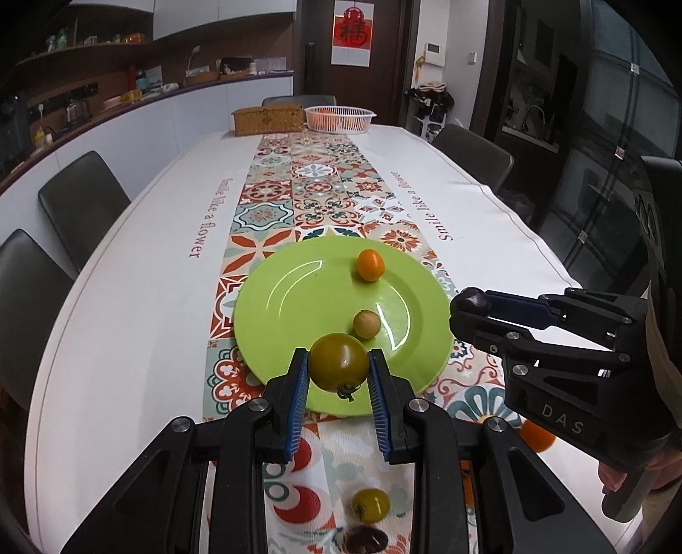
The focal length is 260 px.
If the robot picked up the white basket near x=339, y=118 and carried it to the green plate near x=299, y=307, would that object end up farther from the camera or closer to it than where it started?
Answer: closer
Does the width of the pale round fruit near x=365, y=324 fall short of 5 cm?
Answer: yes
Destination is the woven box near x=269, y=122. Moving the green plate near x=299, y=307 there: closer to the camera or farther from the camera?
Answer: farther
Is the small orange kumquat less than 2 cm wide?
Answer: no
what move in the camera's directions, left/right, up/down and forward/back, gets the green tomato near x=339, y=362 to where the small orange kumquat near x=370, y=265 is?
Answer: 3.4 cm to the right / 5.6 cm up / 17.8 cm forward
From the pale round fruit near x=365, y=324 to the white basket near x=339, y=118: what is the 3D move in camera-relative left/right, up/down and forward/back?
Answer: 2.0 cm to the left / 61.2 cm up / 52.4 cm forward
